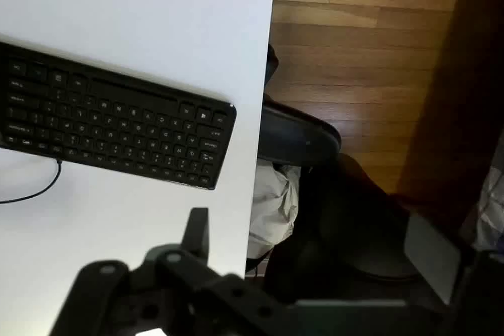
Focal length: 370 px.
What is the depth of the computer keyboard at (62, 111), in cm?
51.2
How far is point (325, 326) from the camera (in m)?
0.083
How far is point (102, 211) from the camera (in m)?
0.587
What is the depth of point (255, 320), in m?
0.080
